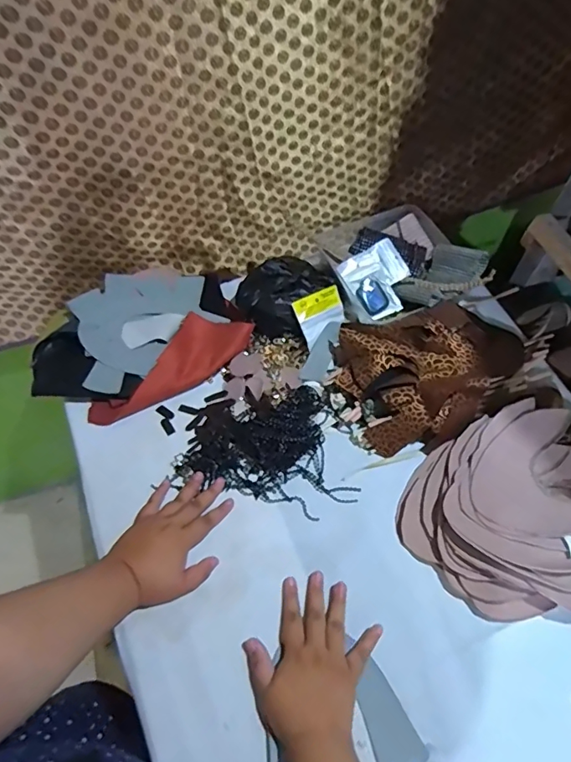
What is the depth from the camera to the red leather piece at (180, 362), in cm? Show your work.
Edge pixels: (105, 425), (227, 322)
True span across the line of sight ≈ 23.3 cm
Span in the image = √((227 − 105)² + (425 − 322)²) = 160 px
Focal length ≈ 480 px
Depth = focal length × true span / span in the image = 480 × 23.3 / 160 = 69.9 cm
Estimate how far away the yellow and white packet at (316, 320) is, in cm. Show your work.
Edge pixels: (292, 302), (310, 350)
True span across the line of sight ≈ 7.5 cm
Span in the image = √((310 − 292)² + (350 − 302)²) = 51 px
Depth = focal length × true span / span in the image = 480 × 7.5 / 51 = 70.6 cm
